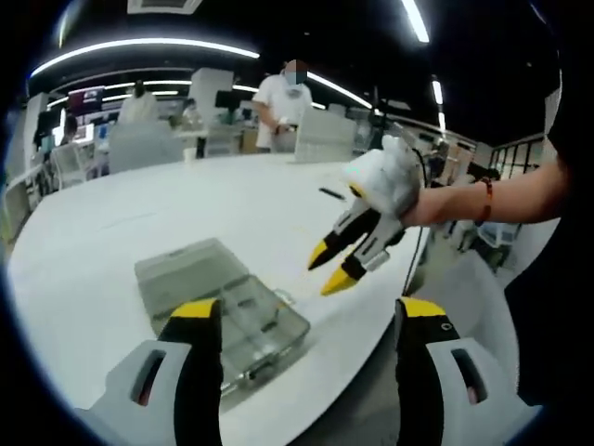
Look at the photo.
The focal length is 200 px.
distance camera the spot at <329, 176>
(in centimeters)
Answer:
106.0 cm.
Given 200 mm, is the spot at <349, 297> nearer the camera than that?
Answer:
No.
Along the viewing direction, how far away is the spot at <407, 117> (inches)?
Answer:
164.5 in.
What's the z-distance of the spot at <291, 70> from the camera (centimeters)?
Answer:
130.6 cm.
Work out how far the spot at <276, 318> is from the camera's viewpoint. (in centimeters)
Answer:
25.2 cm.
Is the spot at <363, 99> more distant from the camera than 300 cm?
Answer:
Yes.
